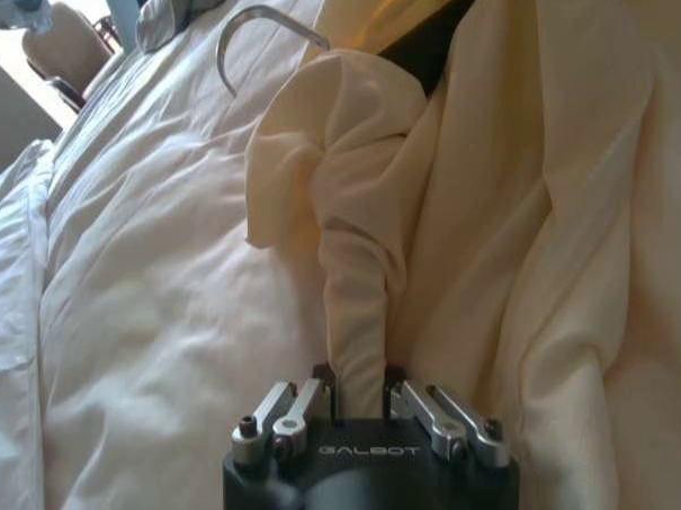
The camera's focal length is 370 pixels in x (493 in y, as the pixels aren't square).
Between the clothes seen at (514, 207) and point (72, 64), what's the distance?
140.4 in
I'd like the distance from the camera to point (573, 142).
7.2 in
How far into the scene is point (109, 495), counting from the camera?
9.6 in
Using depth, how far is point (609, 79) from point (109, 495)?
13.8 in
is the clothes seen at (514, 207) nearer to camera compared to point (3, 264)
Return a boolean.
True
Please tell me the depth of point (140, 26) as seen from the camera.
42.0 in
